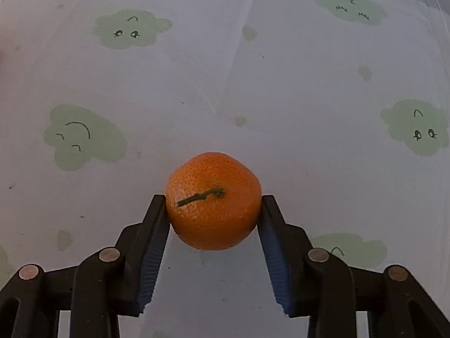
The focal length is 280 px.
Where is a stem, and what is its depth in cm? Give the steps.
Position in the image: (217, 193)
Edges: (177, 202), (224, 191)
Size in the image = sqrt((224 - 177)^2 + (202 - 191)^2) = 48 px
Physical size: about 1.8 cm
Distance from the camera = focal length * physical size / size in the image = 280 * 1.8 / 48 = 10.5 cm
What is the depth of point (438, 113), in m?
0.162
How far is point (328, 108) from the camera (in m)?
0.169
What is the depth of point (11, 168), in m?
0.162
